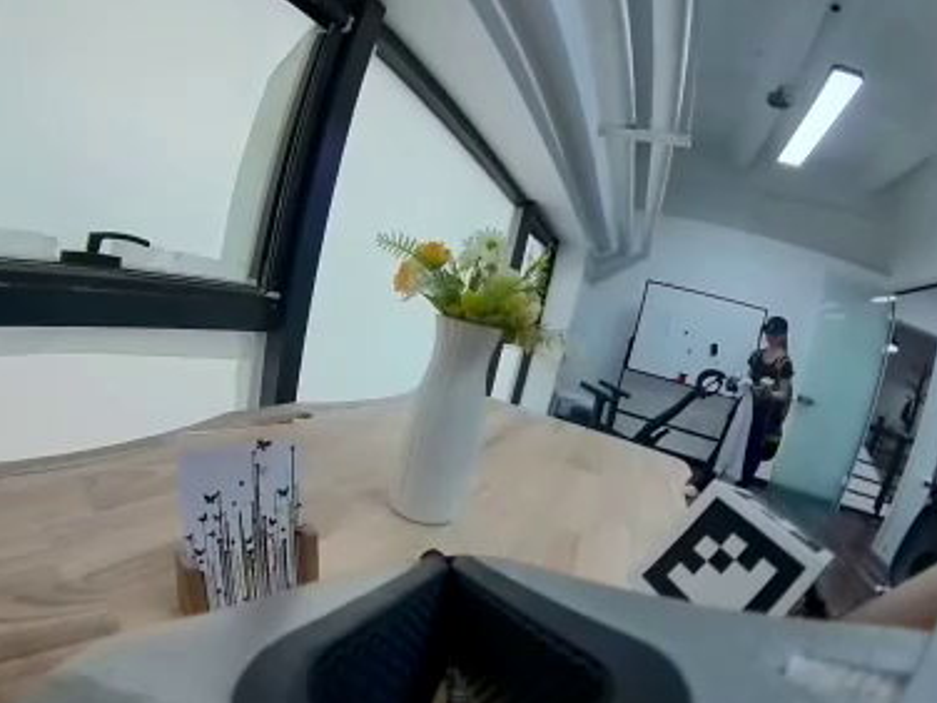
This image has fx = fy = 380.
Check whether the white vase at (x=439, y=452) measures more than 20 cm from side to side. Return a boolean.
false
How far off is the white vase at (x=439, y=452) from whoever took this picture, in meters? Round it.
The depth is 0.40 m.
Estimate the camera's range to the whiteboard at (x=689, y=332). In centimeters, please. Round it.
Around 282 cm.
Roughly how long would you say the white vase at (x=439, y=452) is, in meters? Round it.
Somewhere around 0.22 m.
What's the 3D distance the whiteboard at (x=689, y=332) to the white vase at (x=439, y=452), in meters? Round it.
About 3.28 m apart.
